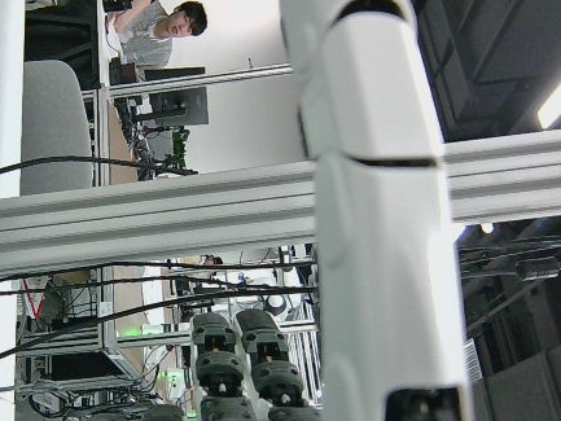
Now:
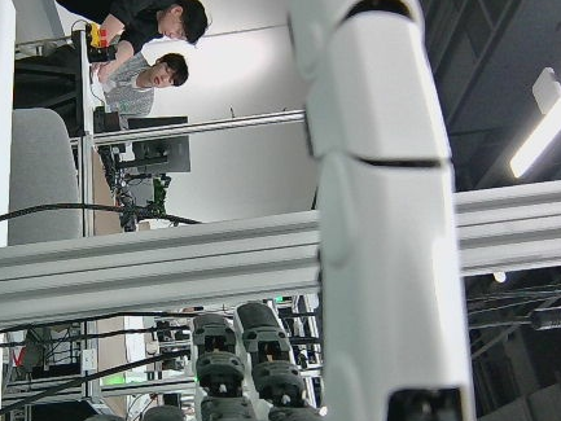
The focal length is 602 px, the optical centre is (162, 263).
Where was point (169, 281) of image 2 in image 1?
[164, 231]
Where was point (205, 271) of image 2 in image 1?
[200, 221]
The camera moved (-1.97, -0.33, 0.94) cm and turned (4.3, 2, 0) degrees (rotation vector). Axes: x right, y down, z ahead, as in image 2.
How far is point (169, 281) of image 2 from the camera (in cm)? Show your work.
Match in image 1: (164, 231)
Lens distortion: small
Corrected for the turn = (164, 231) rotated by (-4.3, -2, 0) degrees = (143, 276)
Shift in x = 143 − 169 = -26 px
Pixels from centre = 143 − 162 = -19 px
Depth = (focal length × move right − pixels from centre × move ahead) / shift = (602 × (-1.97) − (-19) × 0.94) / (-26) = (-1185.94 − (-17.86)) / (-26) = -1168.08 / (-26) = 44.9 cm
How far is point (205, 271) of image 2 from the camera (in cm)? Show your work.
Match in image 1: (200, 221)
Lens distortion: small
Corrected for the turn = (200, 221) rotated by (-4.3, -2, 0) degrees = (179, 266)
Shift in x = 179 − 205 = -26 px
Pixels from centre = 179 − 162 = 17 px
Depth = (focal length × move right − pixels from centre × move ahead) / shift = (602 × (-1.97) − 17 × 0.94) / (-26) = (-1185.94 − 15.98) / (-26) = -1201.92 / (-26) = 46.2 cm
